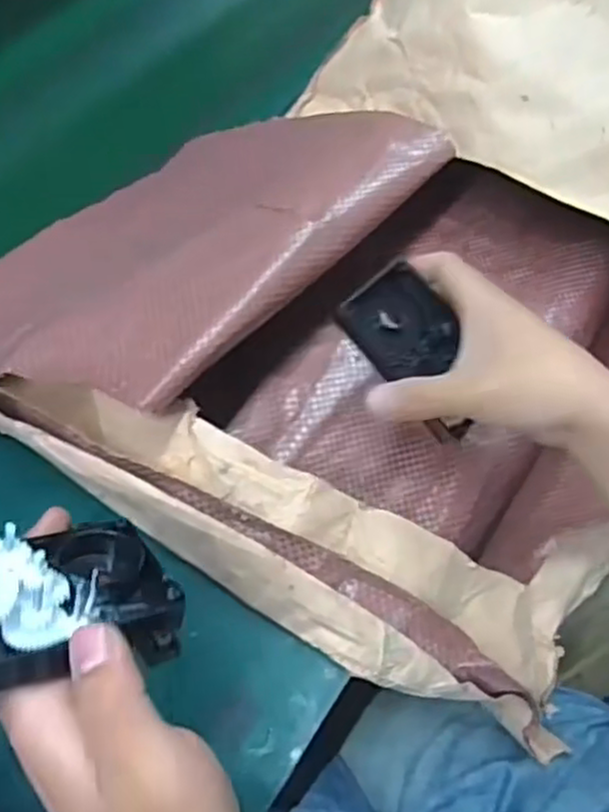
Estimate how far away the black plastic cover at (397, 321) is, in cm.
41.6
